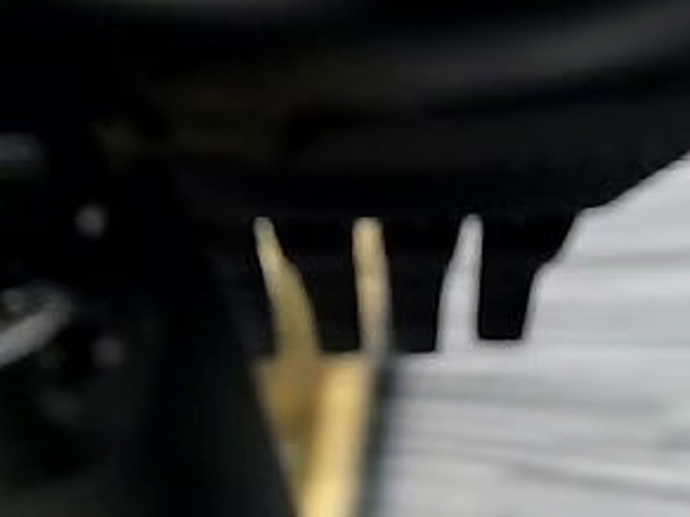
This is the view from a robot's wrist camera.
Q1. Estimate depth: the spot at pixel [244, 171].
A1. 6.8 cm

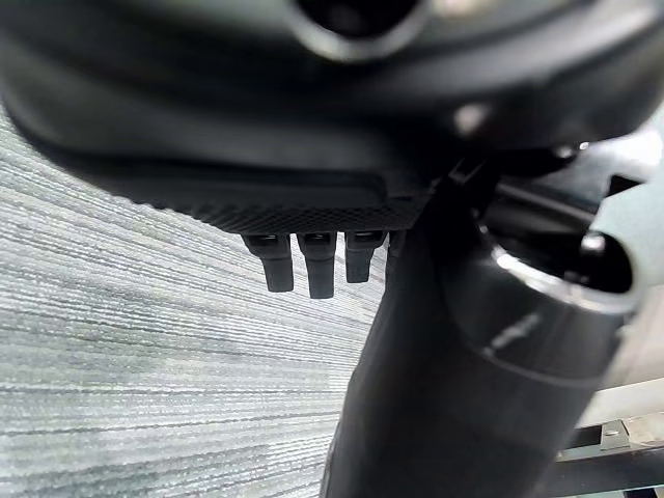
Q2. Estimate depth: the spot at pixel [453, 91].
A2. 4.8 cm

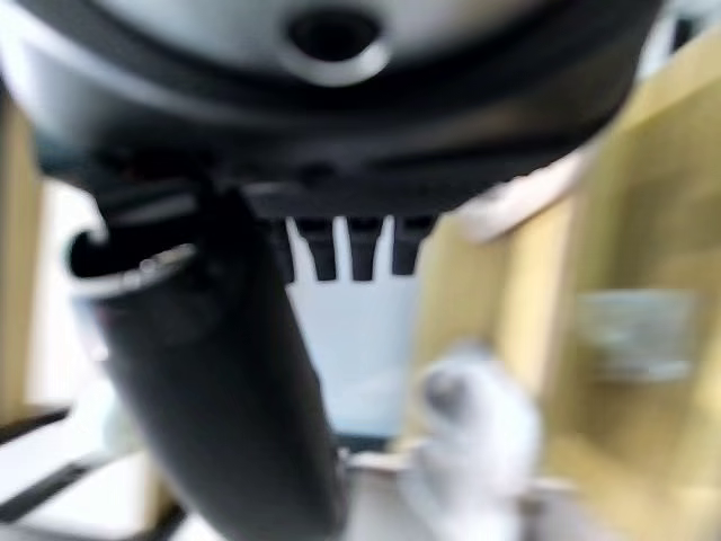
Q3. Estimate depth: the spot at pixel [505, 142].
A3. 5.3 cm

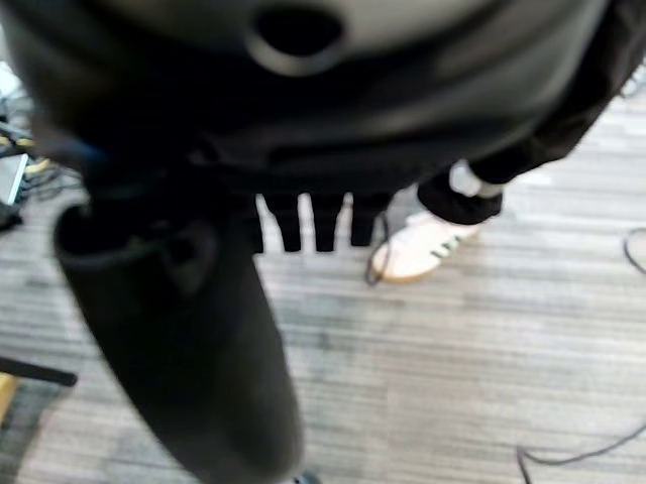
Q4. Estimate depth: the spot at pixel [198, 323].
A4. 7.2 cm

